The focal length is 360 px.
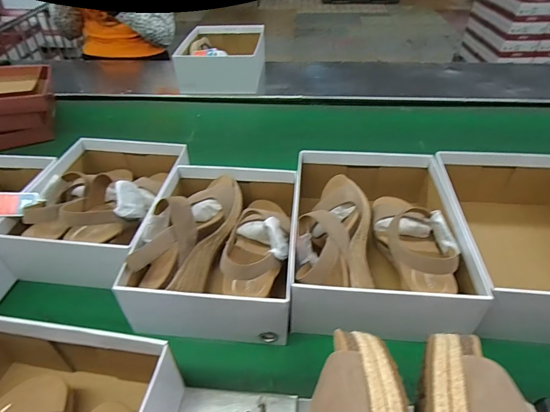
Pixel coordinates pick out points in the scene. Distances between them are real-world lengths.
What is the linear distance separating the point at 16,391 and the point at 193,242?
0.834 feet

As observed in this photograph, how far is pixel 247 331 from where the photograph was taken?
470mm

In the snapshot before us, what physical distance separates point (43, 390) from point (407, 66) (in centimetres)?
129.4

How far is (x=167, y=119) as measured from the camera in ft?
3.246

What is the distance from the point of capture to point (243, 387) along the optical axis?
445 mm

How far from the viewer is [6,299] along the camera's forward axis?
0.542 metres

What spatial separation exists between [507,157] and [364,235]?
1.060ft

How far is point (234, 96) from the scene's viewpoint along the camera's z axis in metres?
1.067

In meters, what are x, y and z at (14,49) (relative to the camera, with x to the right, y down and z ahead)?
(-1.466, -0.883, 2.006)

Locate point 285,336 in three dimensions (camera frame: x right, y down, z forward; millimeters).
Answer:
(15, 177, 485)

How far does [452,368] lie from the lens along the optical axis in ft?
0.790

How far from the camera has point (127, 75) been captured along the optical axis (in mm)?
1407

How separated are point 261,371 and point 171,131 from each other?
669 millimetres

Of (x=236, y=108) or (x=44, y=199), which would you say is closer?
(x=44, y=199)

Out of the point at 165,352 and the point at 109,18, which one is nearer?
the point at 165,352

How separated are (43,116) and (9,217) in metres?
0.438

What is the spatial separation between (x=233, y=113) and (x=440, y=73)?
73.0 cm

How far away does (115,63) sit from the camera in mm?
1378

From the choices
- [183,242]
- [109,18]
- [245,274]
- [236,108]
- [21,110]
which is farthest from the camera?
[109,18]

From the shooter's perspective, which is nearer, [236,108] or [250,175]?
[250,175]

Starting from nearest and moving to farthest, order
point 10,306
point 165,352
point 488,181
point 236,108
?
point 165,352 → point 10,306 → point 488,181 → point 236,108

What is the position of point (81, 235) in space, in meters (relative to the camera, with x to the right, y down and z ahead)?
(-0.289, 0.044, 0.533)

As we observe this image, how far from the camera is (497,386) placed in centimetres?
22.2
